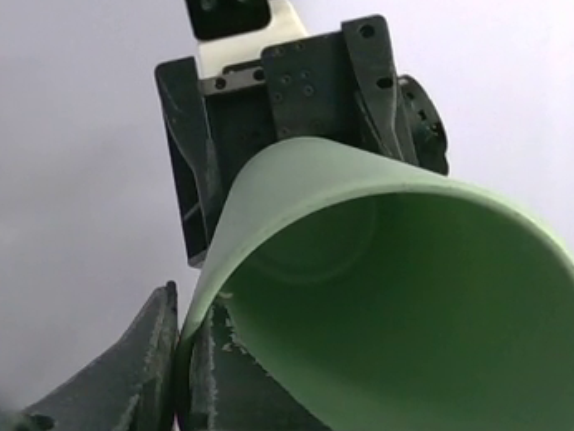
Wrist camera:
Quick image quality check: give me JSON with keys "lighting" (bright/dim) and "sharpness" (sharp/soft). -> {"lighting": "bright", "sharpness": "soft"}
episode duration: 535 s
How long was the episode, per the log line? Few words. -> 535 s
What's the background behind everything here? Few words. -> Plain, pale grey-white surface
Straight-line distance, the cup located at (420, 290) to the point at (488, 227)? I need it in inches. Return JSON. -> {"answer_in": 1.8}
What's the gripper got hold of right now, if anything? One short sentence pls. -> It's gripping a light green cup by its rim.
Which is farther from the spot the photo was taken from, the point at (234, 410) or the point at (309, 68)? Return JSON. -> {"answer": "point at (309, 68)"}
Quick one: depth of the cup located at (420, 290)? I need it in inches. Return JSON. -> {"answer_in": 8.0}
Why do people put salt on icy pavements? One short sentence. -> Salt lowers the freezing point of water, so the ice melts.
